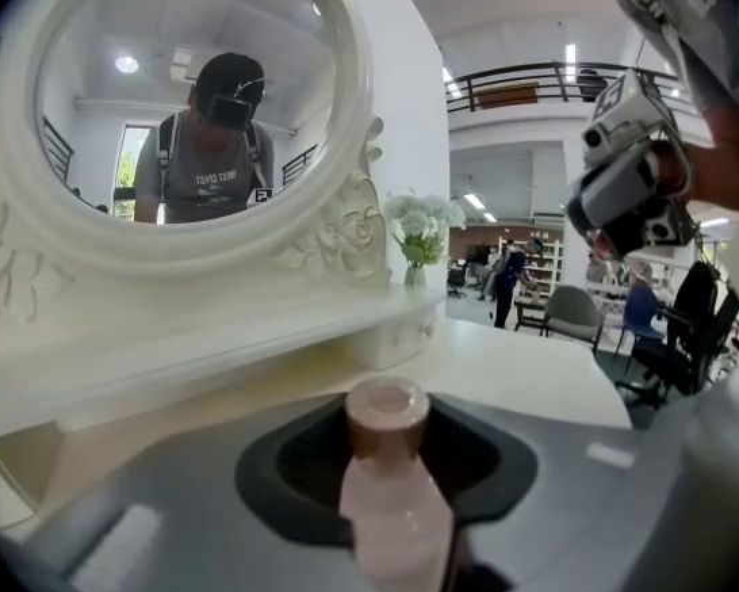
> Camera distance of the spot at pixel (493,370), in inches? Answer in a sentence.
Seen from the camera, the spot at pixel (493,370) lies at a depth of 10 in.
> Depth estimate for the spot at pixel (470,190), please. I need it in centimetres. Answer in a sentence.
The camera sees the spot at pixel (470,190) at a depth of 350 cm.
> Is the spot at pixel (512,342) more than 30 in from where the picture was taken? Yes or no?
No
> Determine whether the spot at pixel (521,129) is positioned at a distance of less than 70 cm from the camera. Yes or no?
No
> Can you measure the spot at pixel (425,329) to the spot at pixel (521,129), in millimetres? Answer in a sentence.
The distance of the spot at pixel (425,329) from the spot at pixel (521,129) is about 2867 mm.
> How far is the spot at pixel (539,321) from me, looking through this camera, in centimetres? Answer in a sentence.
The depth of the spot at pixel (539,321) is 226 cm.
